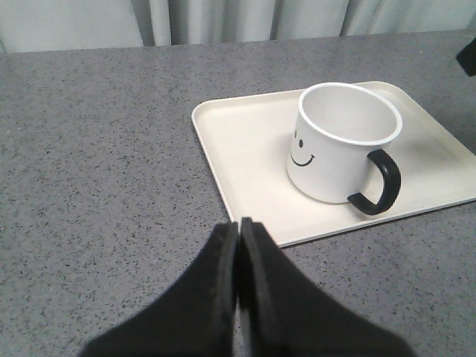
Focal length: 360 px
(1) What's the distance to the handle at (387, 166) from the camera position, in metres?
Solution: 0.294 m
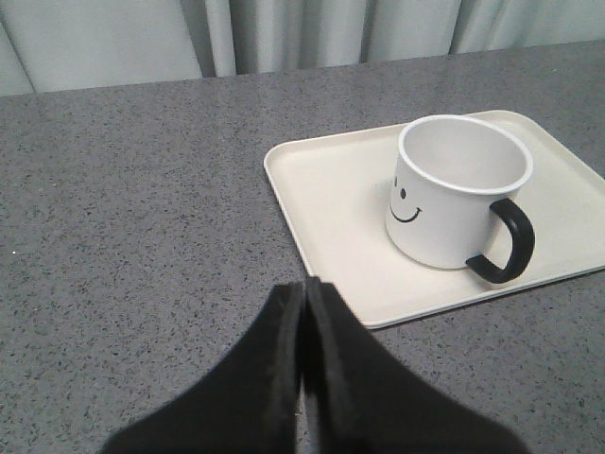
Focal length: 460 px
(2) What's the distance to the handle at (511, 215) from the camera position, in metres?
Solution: 0.293 m
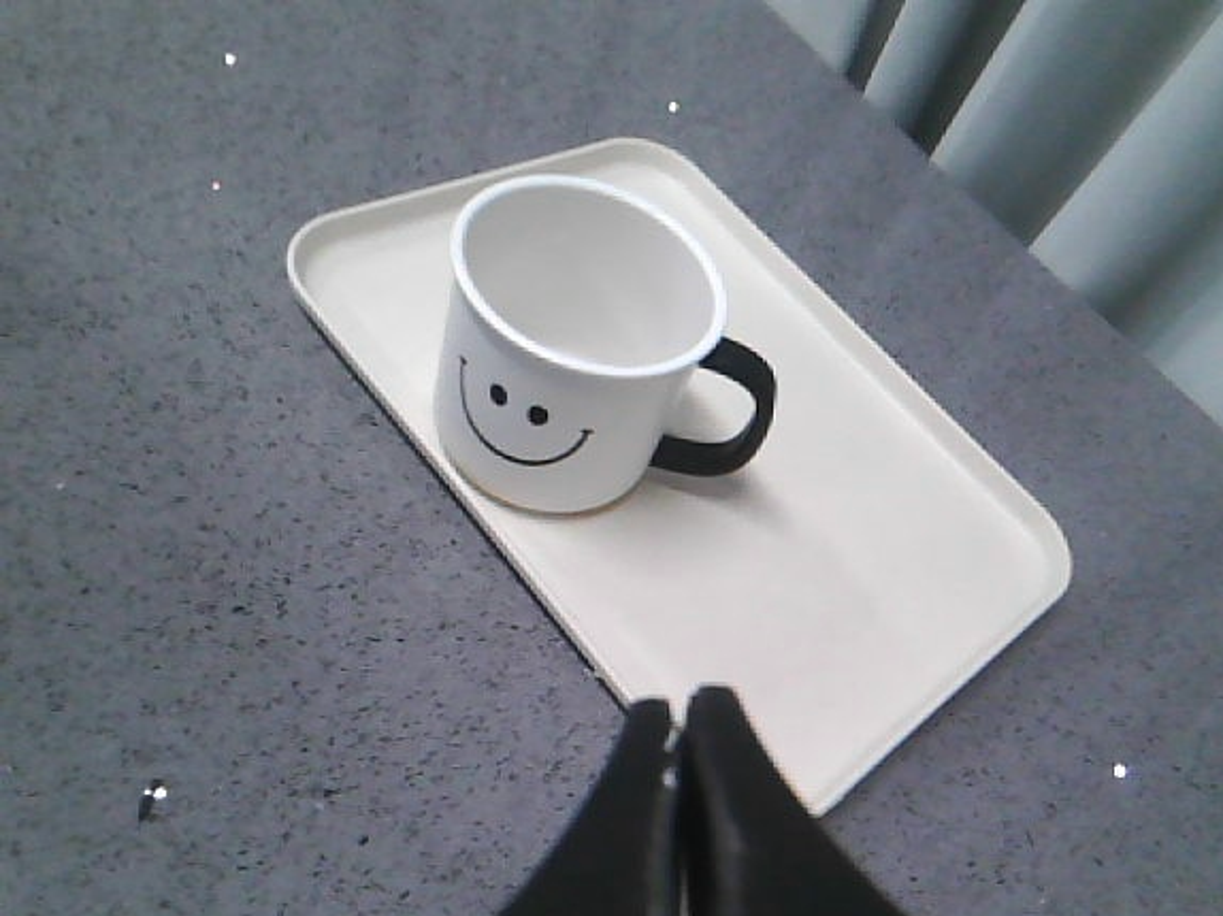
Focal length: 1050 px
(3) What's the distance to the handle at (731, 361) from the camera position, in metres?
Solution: 0.366 m
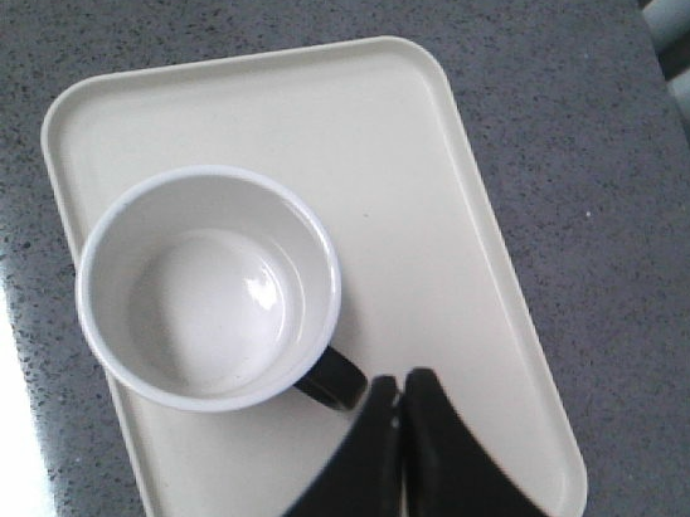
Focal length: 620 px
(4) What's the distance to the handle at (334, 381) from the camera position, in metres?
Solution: 0.254 m
